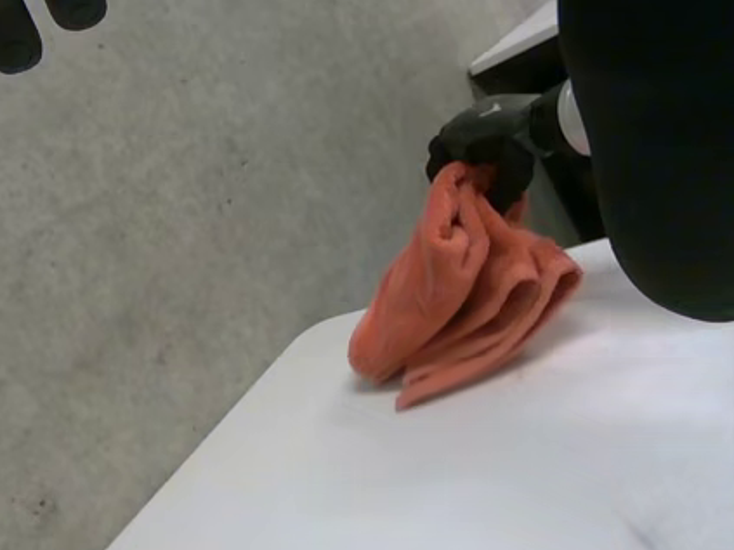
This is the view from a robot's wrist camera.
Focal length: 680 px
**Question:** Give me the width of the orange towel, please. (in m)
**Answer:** 0.132 m

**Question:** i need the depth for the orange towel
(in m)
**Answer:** 0.590 m

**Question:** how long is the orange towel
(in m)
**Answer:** 0.210 m

